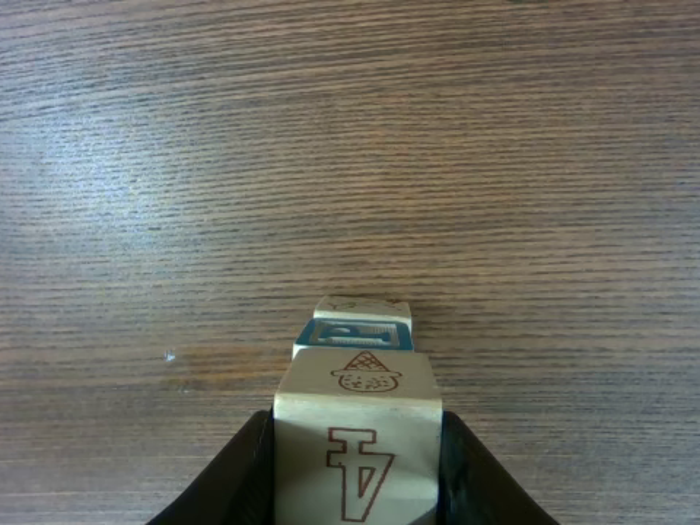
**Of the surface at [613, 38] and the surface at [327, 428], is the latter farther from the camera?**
nope

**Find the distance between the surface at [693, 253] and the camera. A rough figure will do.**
about 0.16 m

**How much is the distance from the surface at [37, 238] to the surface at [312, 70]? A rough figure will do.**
about 0.12 m

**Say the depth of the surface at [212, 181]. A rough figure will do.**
about 0.17 m

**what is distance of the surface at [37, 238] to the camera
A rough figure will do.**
about 0.18 m

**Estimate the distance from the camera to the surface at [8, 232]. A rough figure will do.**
about 0.18 m

